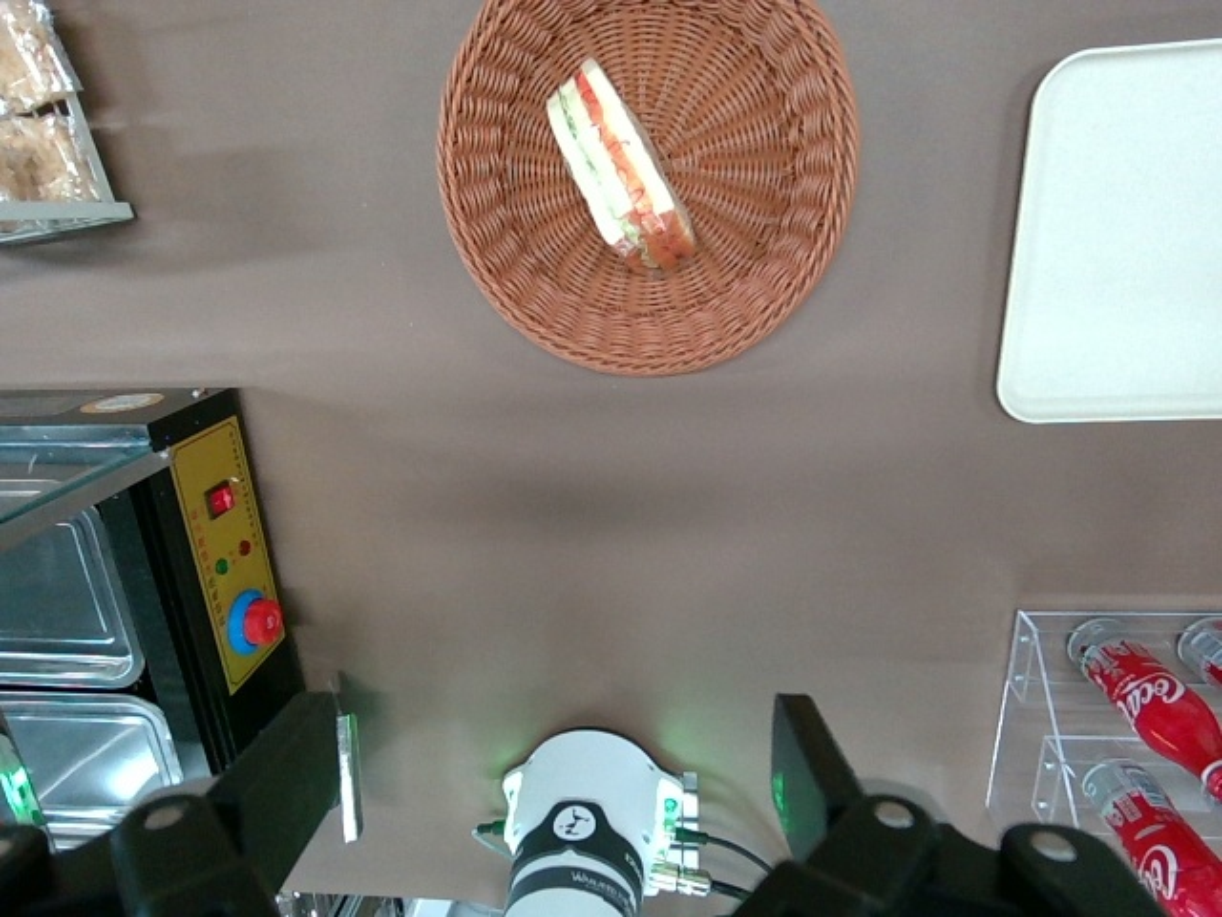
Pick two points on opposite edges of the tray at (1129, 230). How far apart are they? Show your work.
True size ≈ 27.0 cm
Opposite edges: (1109, 48), (1109, 421)
Size in the image = 421 − 48 = 373 px
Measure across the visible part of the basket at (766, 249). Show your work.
True size ≈ 29.2 cm
Opposite edges: (440, 188), (854, 188)
Size in the image = 854 − 440 = 414 px
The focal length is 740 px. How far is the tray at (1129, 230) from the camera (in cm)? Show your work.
Distance = focal length × true size ÷ size in the image = 740 × 27.0 ÷ 373 = 53.6 cm
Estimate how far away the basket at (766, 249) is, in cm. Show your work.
Distance = focal length × true size ÷ size in the image = 740 × 29.2 ÷ 414 = 52.2 cm
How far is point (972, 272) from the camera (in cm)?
56.6
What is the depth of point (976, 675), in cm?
68.8
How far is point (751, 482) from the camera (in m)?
0.65
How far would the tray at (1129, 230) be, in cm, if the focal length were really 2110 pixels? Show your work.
Distance = focal length × true size ÷ size in the image = 2110 × 27.0 ÷ 373 = 152.7 cm
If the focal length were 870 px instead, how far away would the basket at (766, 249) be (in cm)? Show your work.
Distance = focal length × true size ÷ size in the image = 870 × 29.2 ÷ 414 = 61.4 cm
